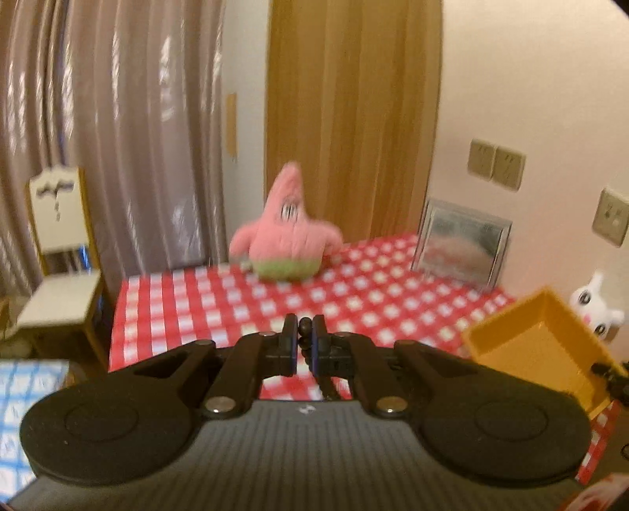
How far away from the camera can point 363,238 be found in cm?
82.3

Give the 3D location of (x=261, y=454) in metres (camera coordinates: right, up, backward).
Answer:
(-0.009, -0.038, -0.046)

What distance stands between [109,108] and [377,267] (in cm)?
131.4

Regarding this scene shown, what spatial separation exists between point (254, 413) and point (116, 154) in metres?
1.44

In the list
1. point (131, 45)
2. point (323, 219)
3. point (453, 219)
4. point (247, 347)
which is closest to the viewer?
point (247, 347)

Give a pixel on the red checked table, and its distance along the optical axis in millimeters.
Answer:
(205, 298), 572 millimeters

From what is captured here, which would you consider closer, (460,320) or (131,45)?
(460,320)

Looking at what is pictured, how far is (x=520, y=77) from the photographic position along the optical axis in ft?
1.52

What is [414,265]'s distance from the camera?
0.69m

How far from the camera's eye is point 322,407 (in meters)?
0.06

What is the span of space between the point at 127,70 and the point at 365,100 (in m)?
1.11

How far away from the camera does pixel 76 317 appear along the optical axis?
89.4 centimetres

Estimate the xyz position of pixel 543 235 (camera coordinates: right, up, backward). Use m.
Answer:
(0.548, 0.042, -0.517)

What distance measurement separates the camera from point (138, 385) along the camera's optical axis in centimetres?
6.1

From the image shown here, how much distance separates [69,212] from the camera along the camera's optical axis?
101.7cm

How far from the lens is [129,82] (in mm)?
984

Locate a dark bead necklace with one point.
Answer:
[303, 329]

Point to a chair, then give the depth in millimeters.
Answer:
(60, 300), 979 millimeters

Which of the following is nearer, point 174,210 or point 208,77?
point 208,77

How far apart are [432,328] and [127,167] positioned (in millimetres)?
1359
